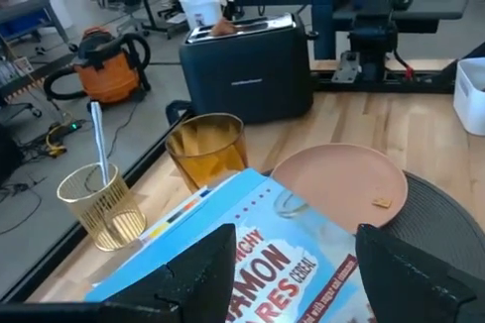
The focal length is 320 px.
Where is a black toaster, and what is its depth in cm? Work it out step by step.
Position in the image: (246, 67)
Edges: (186, 81), (309, 62)
Apparent span = sqrt((309 - 186)^2 + (81 - 62)^2) = 124 px
Actual span ≈ 23.5 cm
Distance = focal length * actual span / apparent span = 320 * 23.5 / 124 = 60.6 cm
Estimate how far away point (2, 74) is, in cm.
309.3
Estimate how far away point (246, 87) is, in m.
0.61
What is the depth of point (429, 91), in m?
0.67
